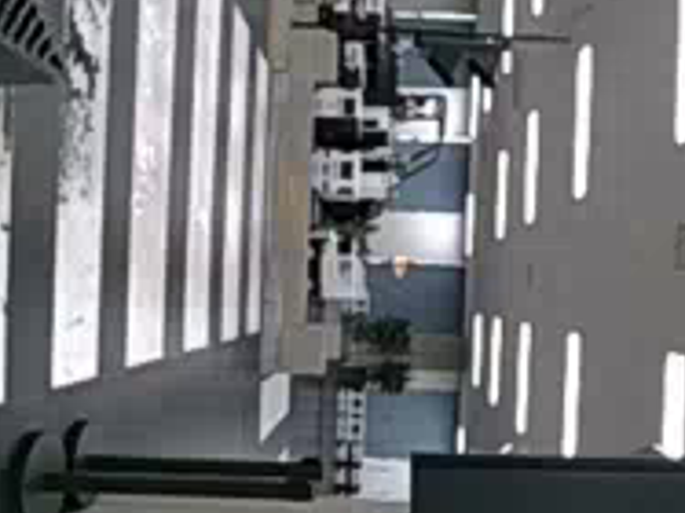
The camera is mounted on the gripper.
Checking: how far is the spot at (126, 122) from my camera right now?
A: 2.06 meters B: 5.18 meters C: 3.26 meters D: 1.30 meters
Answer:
C
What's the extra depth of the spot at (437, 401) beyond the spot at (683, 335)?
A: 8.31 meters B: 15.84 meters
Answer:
A
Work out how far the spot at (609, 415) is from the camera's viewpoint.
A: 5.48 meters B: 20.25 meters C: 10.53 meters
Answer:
A
